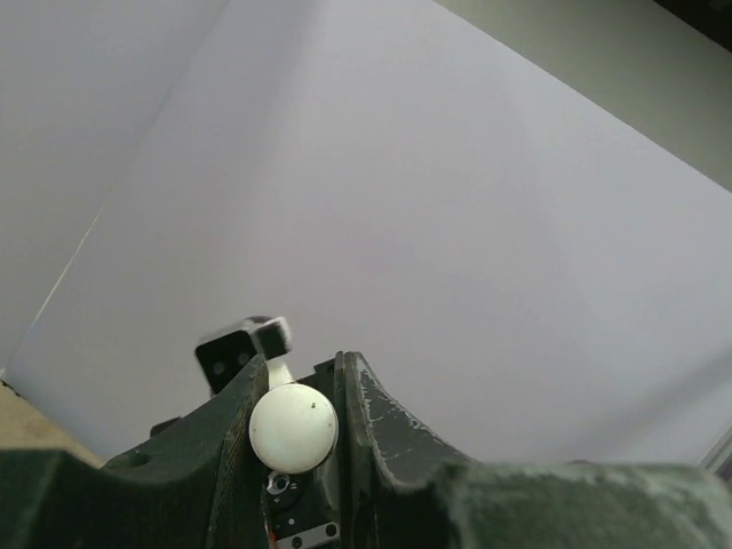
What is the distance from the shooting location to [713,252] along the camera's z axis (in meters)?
0.75

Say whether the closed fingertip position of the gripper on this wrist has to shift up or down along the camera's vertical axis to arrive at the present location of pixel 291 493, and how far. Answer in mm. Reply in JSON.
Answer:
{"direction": "down", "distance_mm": 106}

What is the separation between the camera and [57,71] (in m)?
0.59

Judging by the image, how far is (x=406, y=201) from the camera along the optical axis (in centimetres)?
78.3

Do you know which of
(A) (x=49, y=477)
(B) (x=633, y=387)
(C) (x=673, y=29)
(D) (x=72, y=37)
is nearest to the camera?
(A) (x=49, y=477)

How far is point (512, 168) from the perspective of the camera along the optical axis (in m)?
0.76

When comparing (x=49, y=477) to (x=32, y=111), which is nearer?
(x=49, y=477)

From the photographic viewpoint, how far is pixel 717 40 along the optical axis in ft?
7.08

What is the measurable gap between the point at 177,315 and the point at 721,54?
96.77 inches

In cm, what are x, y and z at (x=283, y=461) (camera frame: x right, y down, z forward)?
(-1.9, 4.2, 10.9)

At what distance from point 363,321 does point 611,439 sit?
1.391 ft

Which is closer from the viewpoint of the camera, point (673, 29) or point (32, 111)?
point (32, 111)

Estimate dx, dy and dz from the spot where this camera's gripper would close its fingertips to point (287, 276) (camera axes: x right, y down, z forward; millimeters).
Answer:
(-114, -23, 660)

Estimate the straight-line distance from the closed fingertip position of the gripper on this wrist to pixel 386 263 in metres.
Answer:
0.65

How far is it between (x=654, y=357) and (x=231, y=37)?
32.99 inches

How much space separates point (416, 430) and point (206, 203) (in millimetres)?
792

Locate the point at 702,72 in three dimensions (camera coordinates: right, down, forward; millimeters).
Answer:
(1423, -855, 2156)

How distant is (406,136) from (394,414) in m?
0.73

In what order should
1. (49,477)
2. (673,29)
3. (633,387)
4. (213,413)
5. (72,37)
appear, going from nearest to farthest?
(49,477)
(213,413)
(72,37)
(633,387)
(673,29)

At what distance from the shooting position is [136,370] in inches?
32.93

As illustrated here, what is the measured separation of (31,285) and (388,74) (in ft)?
2.24

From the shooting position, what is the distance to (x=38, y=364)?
0.85 m

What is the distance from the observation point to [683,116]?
7.109ft

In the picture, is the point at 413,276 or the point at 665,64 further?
the point at 665,64

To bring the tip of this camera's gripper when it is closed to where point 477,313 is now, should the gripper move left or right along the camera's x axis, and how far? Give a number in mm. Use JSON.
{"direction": "right", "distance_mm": 190}

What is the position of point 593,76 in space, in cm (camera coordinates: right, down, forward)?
(97.9, -85.9, 218.0)

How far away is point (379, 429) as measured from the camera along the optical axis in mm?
87
